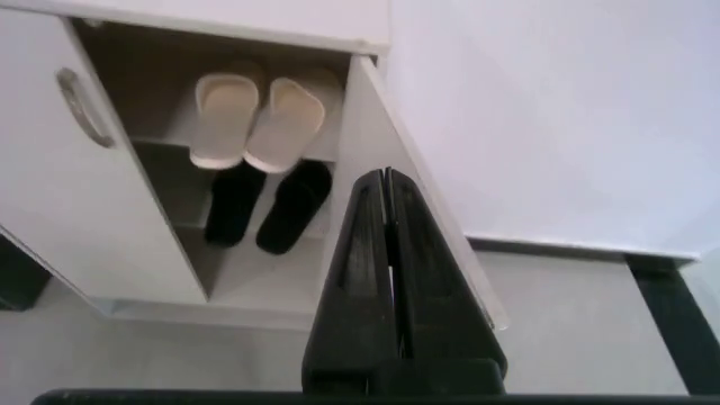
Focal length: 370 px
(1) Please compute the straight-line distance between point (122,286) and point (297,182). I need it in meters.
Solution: 0.473
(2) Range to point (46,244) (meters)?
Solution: 0.662
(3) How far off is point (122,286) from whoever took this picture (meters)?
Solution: 0.811
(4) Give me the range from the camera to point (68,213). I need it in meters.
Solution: 0.588
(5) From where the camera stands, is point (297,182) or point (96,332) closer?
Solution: point (297,182)
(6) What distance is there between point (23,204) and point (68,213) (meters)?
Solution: 0.058
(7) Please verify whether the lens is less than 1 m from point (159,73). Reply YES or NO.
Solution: YES
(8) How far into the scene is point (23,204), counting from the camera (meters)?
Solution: 0.564
